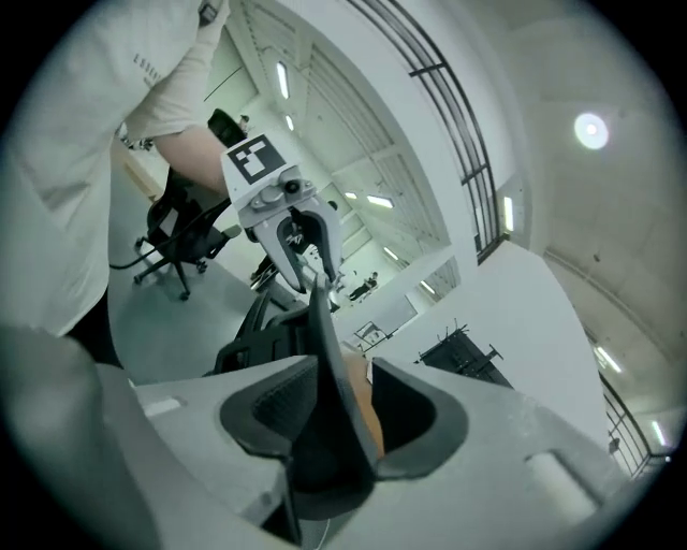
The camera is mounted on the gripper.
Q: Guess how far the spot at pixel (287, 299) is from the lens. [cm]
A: 207.1 cm.
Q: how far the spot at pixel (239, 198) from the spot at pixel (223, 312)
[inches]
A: 53.4 in.
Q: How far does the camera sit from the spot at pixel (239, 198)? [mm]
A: 157 mm.
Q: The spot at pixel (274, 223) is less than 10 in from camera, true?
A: Yes.
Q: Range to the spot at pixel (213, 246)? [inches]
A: 35.1 in.
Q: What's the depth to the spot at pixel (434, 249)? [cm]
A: 212.5 cm.
